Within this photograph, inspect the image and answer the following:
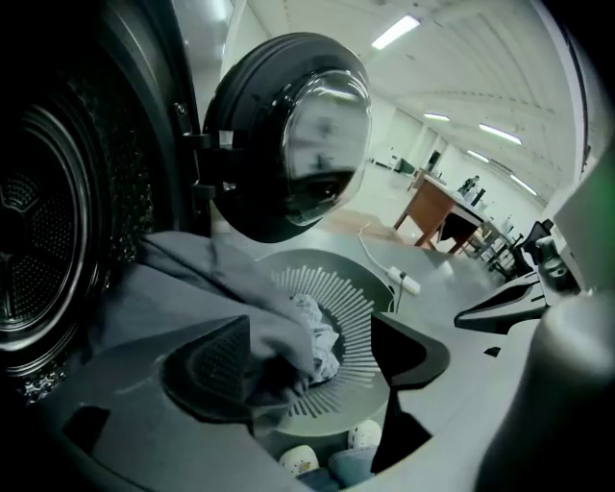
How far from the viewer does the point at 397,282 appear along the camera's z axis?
26.31 inches

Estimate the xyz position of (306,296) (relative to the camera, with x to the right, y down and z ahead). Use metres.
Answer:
(-0.015, 0.164, 0.456)

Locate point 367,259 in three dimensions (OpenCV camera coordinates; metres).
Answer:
(0.307, 0.077, 0.755)

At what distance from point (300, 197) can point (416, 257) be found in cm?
100.5

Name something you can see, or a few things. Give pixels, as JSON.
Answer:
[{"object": "grey garment", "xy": [192, 289]}]

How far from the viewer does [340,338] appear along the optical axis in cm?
42.3

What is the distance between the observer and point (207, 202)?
7.53 inches

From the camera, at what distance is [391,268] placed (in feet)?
2.317

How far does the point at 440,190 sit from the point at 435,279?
2.039 feet

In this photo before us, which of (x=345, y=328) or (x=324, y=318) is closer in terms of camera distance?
(x=345, y=328)

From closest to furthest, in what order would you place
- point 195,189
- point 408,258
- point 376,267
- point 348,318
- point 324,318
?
point 195,189
point 348,318
point 324,318
point 376,267
point 408,258

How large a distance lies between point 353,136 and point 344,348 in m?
0.582

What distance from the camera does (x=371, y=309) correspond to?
32.9 centimetres

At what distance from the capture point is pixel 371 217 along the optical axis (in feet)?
4.876

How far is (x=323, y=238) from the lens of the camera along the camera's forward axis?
2.633ft

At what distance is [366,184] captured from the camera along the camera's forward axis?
2.764m

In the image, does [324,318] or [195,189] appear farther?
[324,318]

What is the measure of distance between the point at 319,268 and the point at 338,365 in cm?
29.7
